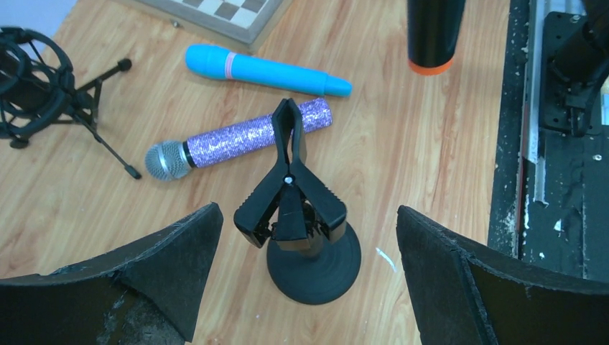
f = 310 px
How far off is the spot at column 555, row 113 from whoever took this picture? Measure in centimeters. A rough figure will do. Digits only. 41
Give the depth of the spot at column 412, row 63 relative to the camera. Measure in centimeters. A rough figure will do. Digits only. 22
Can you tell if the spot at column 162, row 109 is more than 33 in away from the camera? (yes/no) no
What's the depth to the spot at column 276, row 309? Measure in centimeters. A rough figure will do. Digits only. 35
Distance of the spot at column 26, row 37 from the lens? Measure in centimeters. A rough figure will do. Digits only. 27
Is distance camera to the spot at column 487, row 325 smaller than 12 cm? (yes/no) yes
